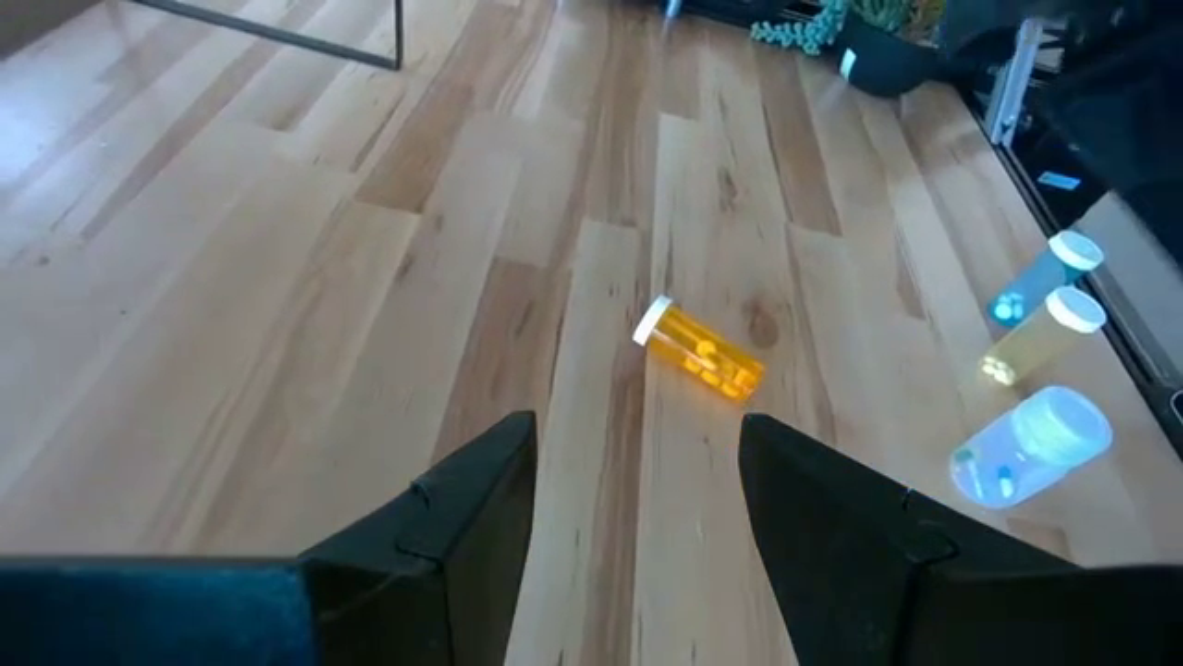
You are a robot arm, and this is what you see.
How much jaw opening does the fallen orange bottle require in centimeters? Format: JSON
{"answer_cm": 2.4}
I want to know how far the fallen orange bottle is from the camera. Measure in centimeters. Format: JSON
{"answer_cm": 29.8}
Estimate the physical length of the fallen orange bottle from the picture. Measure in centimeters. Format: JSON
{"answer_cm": 6.6}
